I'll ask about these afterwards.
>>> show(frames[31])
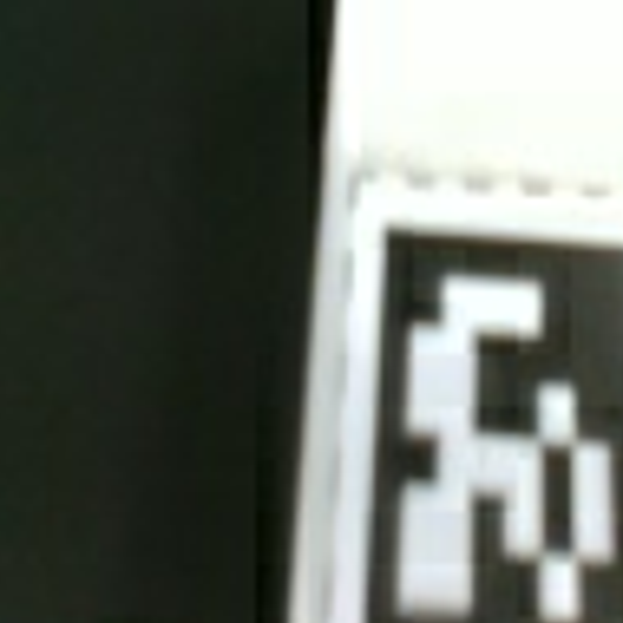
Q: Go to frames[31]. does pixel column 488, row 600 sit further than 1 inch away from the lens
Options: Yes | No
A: Yes
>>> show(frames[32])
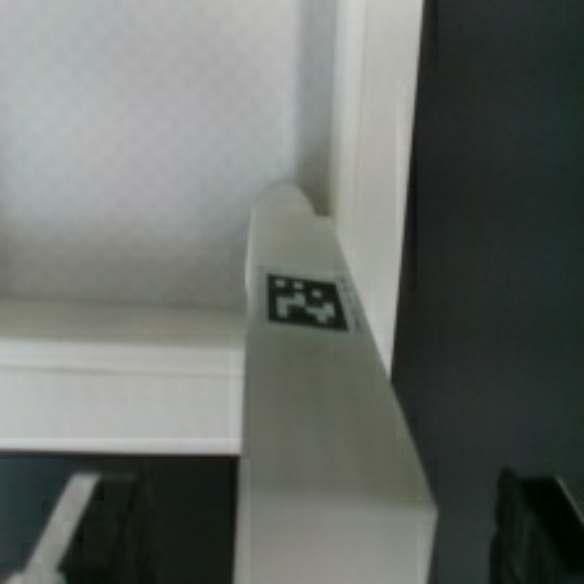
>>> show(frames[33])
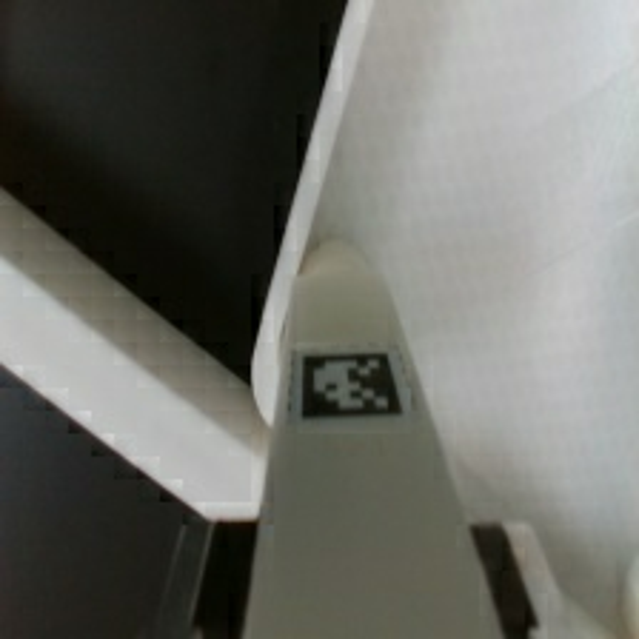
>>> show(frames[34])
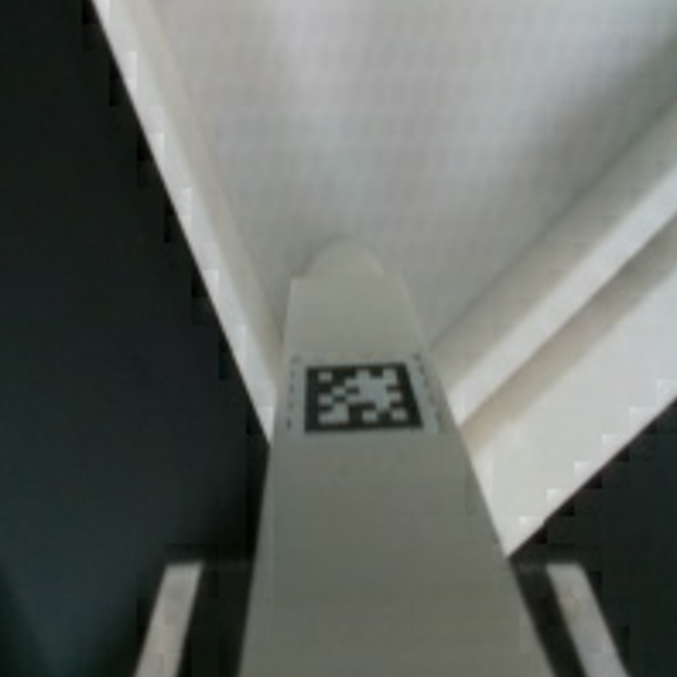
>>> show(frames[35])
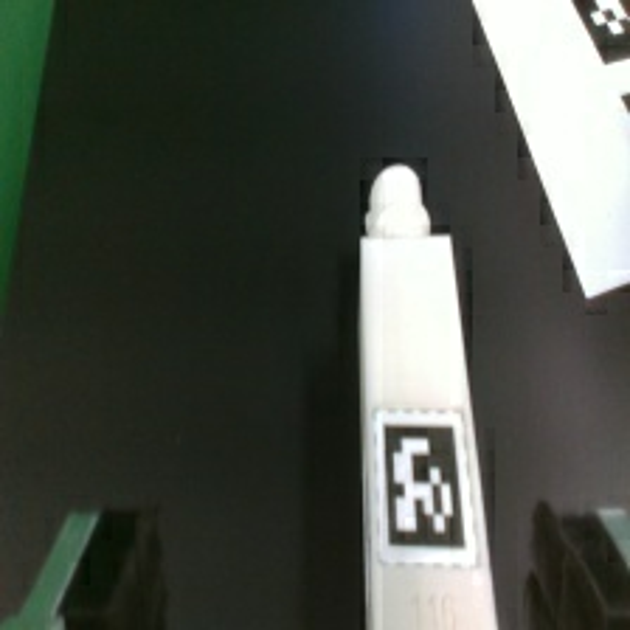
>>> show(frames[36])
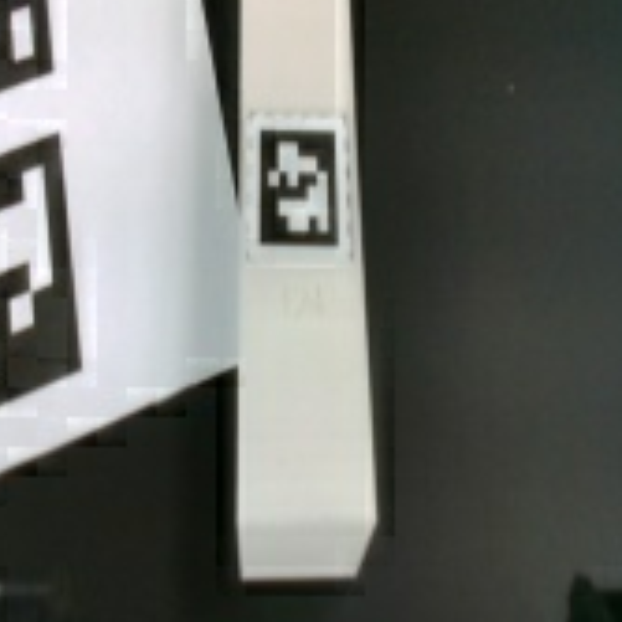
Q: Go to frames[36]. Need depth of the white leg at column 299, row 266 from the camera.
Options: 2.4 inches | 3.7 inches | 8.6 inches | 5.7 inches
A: 5.7 inches
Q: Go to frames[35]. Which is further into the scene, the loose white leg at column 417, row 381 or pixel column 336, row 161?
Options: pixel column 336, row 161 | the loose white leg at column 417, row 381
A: pixel column 336, row 161
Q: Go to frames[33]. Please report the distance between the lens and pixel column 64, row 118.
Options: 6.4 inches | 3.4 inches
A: 6.4 inches
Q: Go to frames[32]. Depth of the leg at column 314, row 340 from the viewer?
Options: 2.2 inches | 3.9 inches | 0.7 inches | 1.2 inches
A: 3.9 inches
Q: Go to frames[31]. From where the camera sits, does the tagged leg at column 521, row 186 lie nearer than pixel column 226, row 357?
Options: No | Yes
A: Yes
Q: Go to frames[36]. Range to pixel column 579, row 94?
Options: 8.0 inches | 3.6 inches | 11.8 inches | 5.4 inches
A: 8.0 inches
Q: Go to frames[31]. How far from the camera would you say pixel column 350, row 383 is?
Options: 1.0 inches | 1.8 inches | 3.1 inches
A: 3.1 inches
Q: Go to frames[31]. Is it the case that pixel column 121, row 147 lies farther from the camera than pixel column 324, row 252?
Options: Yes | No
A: Yes
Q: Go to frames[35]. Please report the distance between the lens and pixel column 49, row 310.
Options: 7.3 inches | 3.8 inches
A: 7.3 inches
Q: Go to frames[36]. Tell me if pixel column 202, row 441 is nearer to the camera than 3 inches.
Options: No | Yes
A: No
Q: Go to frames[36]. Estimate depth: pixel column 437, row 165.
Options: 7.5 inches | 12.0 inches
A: 7.5 inches
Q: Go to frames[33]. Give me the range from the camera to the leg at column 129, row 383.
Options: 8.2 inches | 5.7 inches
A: 5.7 inches
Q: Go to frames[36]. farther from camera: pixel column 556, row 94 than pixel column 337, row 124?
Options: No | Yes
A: Yes
